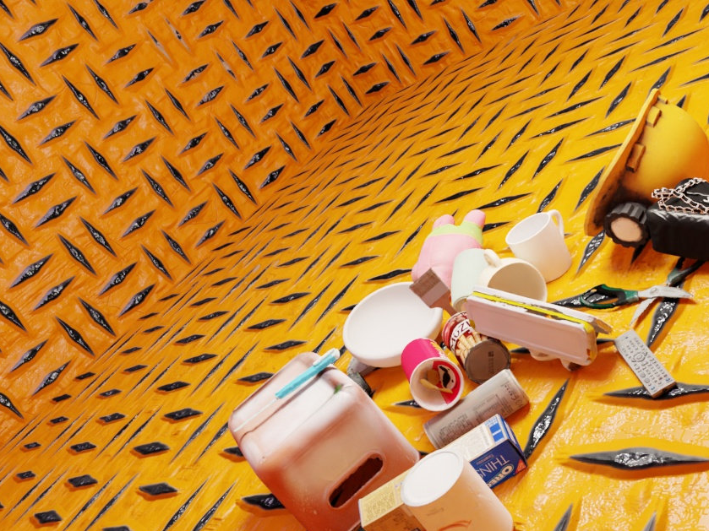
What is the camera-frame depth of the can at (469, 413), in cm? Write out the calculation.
Edges: (431, 442), (520, 384)
Physical size across the line of sight ≈ 13.9 cm
Size in the image = √((520 - 431)² + (442 - 384)²) = 106 px
Focal length ≈ 780 px
Depth = focal length × physical size / size in the image = 780 × 13.9 / 106 = 102.3 cm
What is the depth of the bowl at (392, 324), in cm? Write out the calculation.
Edges: (351, 354), (422, 300)
Physical size across the line of sight ≈ 15.1 cm
Size in the image = √((422 - 351)² + (354 - 300)²) = 89 px
Depth = focal length × physical size / size in the image = 780 × 15.1 / 89 = 132.3 cm
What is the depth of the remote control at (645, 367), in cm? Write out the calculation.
Edges: (623, 333), (665, 390)
Physical size across the line of sight ≈ 8.6 cm
Size in the image = √((665 - 623)² + (390 - 333)²) = 71 px
Depth = focal length × physical size / size in the image = 780 × 8.6 / 71 = 94.5 cm
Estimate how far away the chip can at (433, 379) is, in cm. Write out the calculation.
Edges: (430, 339), (431, 411)
Physical size across the line of sight ≈ 10.2 cm
Size in the image = √((431 - 430)² + (411 - 339)²) = 72 px
Depth = focal length × physical size / size in the image = 780 × 10.2 / 72 = 110.5 cm
